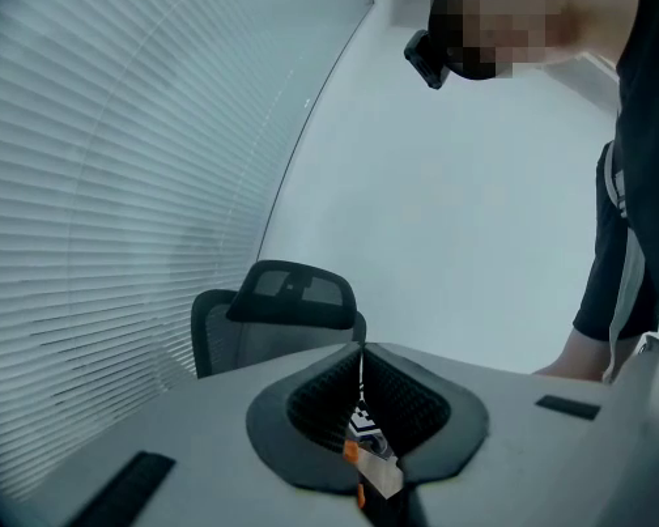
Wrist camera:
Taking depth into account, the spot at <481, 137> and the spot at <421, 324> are 820 millimetres apart.
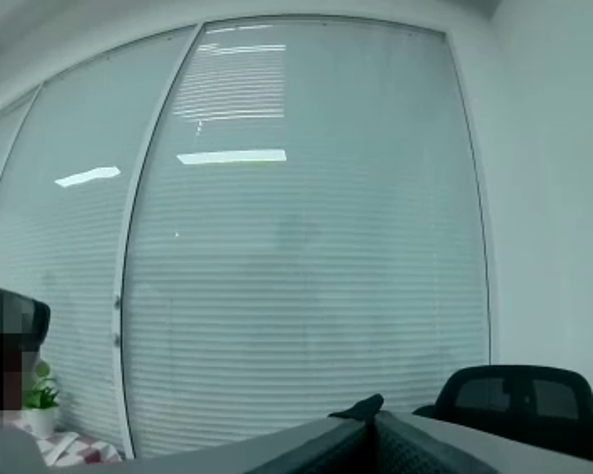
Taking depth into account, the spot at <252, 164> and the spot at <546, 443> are 1039 millimetres apart.
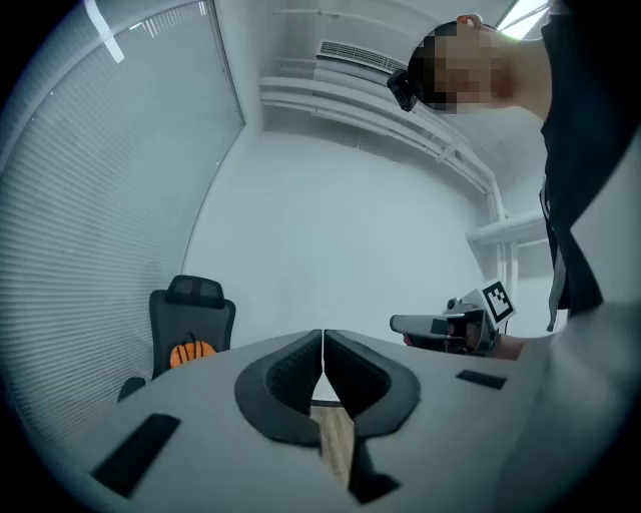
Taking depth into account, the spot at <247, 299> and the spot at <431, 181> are 2611 millimetres apart.
